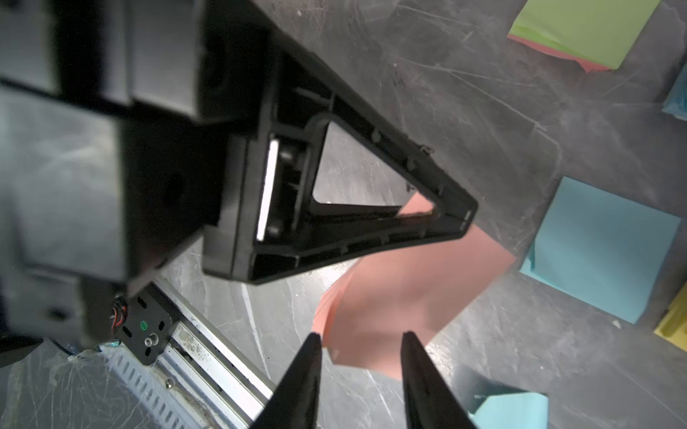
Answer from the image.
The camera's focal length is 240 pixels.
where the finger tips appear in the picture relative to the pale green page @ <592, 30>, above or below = below
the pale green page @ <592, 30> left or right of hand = right
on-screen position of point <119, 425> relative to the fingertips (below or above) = below
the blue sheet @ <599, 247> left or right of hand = right
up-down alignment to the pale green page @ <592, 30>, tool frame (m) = up by 0.118
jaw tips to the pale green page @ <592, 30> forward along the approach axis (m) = 0.144
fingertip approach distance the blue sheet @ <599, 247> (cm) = 8.6
